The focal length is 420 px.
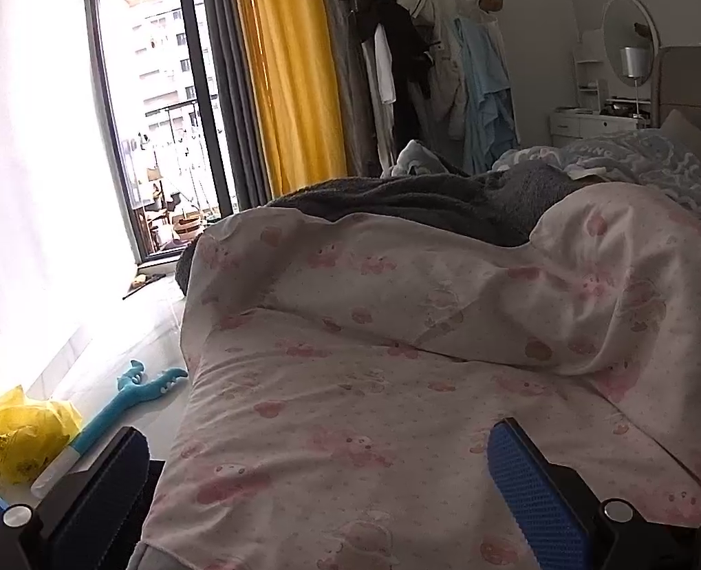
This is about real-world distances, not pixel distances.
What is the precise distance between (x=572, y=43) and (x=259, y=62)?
1963 millimetres

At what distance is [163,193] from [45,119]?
1.593 metres

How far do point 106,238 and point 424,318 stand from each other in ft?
6.907

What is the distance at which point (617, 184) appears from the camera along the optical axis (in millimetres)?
332

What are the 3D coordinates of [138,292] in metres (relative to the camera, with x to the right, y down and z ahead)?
(-1.178, 0.036, 2.153)

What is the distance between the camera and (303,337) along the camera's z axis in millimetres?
552

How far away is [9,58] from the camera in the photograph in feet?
3.616

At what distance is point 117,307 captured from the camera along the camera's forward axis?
1.987 m

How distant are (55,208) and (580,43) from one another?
3093 millimetres

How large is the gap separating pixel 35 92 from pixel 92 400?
4.492 ft

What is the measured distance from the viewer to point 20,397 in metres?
0.918

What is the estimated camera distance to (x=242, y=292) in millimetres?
626

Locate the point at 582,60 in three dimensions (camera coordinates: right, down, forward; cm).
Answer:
(148.7, -141.5, 210.5)

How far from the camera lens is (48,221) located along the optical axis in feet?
4.743

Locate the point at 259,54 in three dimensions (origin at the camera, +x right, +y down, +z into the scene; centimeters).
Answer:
(-43.8, -117.7, 189.1)

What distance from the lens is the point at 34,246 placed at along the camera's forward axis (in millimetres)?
1314

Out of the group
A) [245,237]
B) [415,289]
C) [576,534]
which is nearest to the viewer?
[576,534]

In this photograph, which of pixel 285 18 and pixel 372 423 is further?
pixel 285 18

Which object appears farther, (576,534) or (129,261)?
(129,261)

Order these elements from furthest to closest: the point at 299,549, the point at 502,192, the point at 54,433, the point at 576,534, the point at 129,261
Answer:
the point at 129,261, the point at 54,433, the point at 502,192, the point at 299,549, the point at 576,534

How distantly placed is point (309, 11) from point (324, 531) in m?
2.239

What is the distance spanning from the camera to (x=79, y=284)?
164.8cm

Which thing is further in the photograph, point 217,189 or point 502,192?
point 217,189
